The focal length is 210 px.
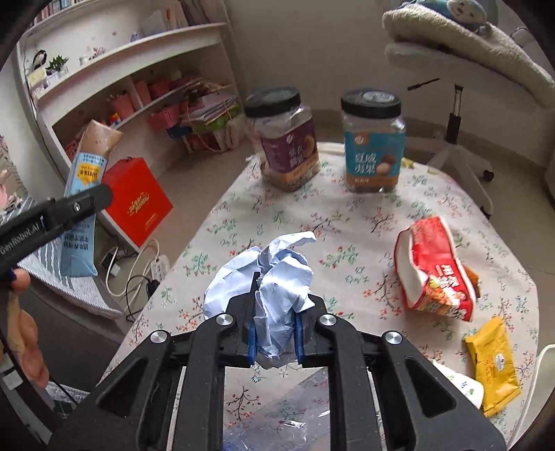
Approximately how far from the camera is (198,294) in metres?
0.28

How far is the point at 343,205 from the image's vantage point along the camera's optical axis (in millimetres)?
333

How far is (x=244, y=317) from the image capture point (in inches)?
3.23

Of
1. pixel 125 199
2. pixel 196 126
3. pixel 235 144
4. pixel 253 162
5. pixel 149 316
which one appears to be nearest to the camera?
pixel 149 316

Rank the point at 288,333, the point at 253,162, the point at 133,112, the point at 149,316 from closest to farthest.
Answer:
the point at 288,333 → the point at 149,316 → the point at 253,162 → the point at 133,112

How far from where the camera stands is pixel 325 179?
382 millimetres

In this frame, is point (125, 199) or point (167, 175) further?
point (167, 175)

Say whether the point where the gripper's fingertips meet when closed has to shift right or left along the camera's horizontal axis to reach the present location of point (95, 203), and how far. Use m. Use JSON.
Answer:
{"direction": "left", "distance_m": 0.127}

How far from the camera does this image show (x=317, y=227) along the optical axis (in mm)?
317

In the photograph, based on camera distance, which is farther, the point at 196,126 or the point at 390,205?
the point at 196,126

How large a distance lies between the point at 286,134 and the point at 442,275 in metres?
0.29

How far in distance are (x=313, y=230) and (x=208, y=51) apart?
126.6cm

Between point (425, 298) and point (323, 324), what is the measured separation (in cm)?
15.5

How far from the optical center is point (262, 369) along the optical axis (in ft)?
0.66

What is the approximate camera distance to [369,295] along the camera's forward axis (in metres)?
0.23

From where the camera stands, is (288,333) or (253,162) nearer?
(288,333)

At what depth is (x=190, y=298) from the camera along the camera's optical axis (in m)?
0.28

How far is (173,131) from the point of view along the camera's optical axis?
1.10 metres

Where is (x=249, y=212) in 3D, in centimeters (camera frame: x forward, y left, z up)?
(37.0, 4.8, 2.5)

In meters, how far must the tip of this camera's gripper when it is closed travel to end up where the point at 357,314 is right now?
0.14

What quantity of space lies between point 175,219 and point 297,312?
0.89 meters

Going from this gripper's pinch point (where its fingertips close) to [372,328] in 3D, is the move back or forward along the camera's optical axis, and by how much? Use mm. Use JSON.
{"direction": "forward", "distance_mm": 77}

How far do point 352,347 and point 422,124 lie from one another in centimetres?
127.0

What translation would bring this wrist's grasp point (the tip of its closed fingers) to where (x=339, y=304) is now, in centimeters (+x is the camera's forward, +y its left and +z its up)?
(10.6, -7.3, -5.6)

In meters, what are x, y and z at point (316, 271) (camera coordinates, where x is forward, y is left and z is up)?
(0.271, -0.050, -0.058)

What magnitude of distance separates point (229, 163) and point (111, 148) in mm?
976

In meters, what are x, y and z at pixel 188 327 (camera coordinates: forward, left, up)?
(0.250, 0.120, -0.137)
